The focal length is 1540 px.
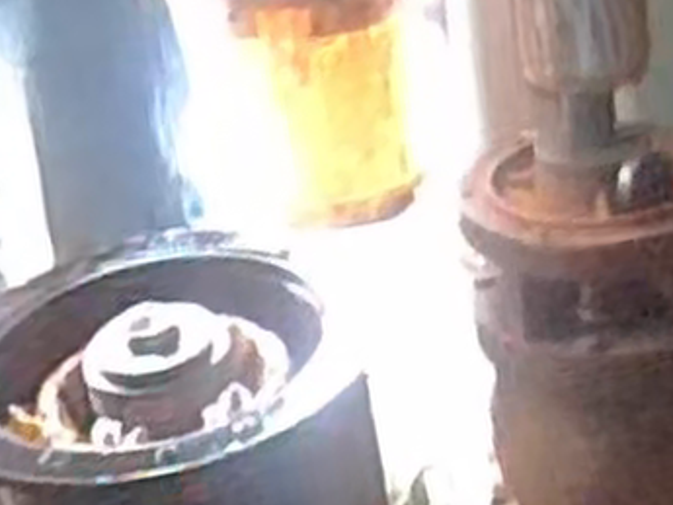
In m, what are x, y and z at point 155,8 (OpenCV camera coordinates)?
(-0.147, -0.198, 1.246)

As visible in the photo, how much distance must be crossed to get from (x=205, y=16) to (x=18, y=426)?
51.65 inches

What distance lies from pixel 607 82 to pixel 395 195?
3.064ft

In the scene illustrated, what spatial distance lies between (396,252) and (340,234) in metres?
0.085

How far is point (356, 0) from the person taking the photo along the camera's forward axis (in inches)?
74.58

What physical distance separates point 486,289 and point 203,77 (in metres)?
0.804

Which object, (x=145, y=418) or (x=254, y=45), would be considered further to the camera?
(x=254, y=45)

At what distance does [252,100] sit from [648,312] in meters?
0.842

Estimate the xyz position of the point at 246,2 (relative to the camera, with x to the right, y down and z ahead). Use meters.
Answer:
(-0.110, -0.306, 1.882)

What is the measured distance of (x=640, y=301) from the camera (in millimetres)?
1219

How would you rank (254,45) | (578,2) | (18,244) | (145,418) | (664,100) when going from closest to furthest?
(145,418) → (578,2) → (664,100) → (18,244) → (254,45)

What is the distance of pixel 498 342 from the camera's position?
3.897ft

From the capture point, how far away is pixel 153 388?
2.105 feet

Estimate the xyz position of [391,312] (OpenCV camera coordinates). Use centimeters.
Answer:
(7.4, 8.2, 210.1)

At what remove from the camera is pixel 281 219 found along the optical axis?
6.639ft

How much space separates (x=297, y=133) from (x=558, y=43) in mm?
891

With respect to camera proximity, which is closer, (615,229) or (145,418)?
(145,418)

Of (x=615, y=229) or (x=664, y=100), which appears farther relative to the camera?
(x=664, y=100)

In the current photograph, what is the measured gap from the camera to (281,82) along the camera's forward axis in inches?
76.33

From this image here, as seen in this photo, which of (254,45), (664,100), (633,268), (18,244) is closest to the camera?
(633,268)

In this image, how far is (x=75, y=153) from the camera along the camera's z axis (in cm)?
126.9

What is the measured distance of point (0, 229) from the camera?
1.574m

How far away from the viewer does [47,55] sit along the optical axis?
1229 millimetres
